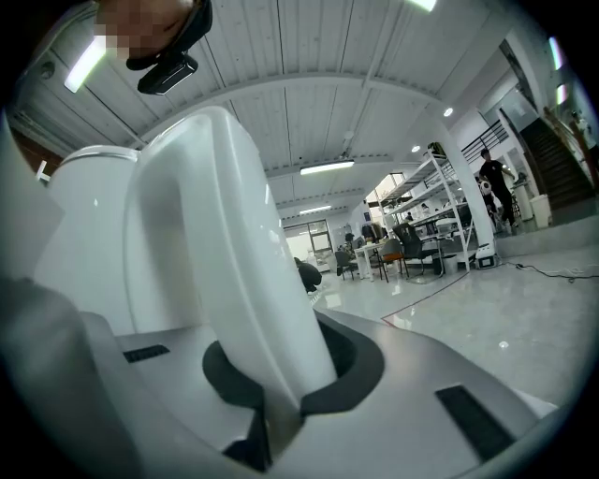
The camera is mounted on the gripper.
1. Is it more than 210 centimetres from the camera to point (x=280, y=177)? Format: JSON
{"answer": true}
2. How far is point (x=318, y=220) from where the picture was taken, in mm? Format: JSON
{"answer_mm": 4969}
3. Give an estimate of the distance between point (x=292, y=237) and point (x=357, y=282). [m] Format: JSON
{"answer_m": 2.71}
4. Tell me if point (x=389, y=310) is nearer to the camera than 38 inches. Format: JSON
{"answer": false}
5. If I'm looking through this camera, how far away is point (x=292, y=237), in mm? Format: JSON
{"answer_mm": 5026}
